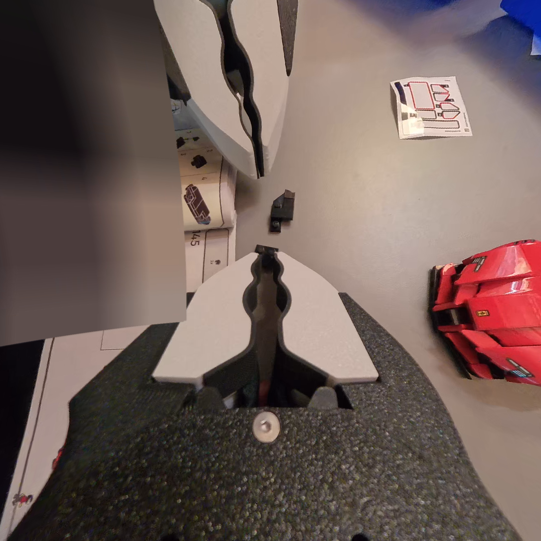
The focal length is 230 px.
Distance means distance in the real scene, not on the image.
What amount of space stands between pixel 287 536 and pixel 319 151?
0.20 meters

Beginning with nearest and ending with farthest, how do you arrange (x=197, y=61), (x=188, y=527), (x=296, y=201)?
(x=188, y=527) < (x=197, y=61) < (x=296, y=201)

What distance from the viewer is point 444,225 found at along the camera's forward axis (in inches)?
5.99

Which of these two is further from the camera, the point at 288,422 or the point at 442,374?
the point at 442,374

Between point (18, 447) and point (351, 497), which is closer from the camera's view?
point (351, 497)

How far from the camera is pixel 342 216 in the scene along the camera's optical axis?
161 mm

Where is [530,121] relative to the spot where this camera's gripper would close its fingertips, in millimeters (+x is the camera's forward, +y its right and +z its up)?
(27, 198, 104)

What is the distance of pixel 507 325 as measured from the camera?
4.24 inches

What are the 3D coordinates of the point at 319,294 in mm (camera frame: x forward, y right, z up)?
(95, 20, -10)

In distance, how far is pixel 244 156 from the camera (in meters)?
0.14

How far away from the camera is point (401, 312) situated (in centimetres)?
13.7

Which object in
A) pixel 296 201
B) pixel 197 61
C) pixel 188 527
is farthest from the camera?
pixel 296 201

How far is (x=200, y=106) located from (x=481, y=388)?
0.699ft

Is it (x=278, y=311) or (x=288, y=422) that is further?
(x=278, y=311)

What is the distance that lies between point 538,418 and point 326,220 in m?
0.15

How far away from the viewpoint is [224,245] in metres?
0.16

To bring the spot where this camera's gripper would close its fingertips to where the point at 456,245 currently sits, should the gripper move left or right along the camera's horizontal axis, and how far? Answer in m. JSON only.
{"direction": "right", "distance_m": 0.122}

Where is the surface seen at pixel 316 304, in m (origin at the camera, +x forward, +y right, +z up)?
(0.089, 0.018, -0.013)

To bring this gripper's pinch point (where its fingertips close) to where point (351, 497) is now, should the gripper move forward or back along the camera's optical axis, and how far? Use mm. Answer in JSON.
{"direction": "back", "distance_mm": 104}

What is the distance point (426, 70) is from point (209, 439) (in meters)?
0.30

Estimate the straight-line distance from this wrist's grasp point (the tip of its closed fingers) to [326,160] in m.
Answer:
0.10

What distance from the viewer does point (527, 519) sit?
0.10m

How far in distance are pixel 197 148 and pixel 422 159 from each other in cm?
17.1

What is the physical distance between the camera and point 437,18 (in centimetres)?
21.9

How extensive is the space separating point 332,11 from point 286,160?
0.20 meters

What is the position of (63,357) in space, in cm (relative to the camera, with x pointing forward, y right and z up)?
(14.4, -13.1, -5.6)

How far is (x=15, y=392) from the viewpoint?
0.14 m
